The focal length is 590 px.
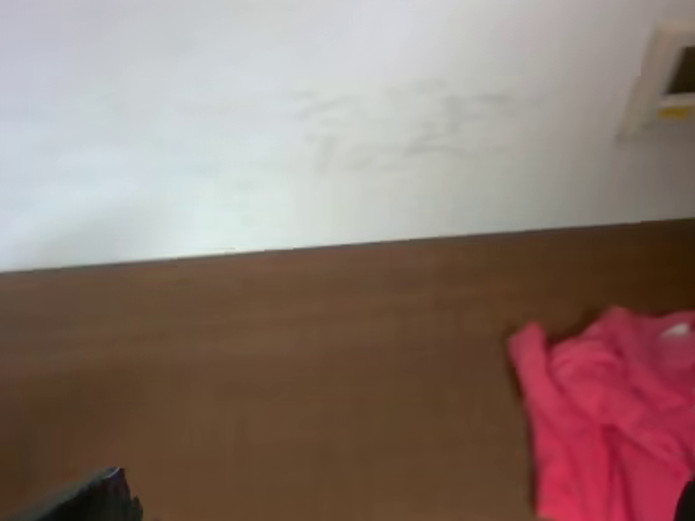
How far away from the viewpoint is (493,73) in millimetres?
560

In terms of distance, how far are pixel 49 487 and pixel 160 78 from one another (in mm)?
377

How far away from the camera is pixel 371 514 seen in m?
0.497

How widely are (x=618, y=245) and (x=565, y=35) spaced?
28.2cm

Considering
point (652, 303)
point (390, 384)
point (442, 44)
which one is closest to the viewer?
point (442, 44)

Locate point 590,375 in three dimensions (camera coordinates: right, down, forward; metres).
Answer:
(0.236, 0.111, 0.544)

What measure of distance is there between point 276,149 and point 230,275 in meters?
0.166

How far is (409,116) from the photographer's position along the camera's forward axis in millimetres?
591

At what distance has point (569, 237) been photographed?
70.7cm

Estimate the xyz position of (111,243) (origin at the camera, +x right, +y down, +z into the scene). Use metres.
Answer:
(-0.265, -0.019, 0.695)

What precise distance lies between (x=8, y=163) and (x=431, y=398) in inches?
18.66

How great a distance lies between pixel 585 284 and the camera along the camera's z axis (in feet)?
2.151

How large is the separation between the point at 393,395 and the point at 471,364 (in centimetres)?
8.8

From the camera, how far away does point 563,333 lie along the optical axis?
2.007 feet

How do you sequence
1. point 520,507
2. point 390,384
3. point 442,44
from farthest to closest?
point 390,384 > point 442,44 > point 520,507

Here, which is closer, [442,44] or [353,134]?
[442,44]

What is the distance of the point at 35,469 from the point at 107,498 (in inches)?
21.30

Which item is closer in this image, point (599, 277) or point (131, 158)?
point (131, 158)

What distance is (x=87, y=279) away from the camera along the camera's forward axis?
0.703 m

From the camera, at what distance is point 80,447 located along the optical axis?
56.0 cm

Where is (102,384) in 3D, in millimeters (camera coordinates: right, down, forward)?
(-242, 124, 605)

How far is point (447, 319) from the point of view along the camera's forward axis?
0.634m

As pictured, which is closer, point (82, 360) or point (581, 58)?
point (581, 58)
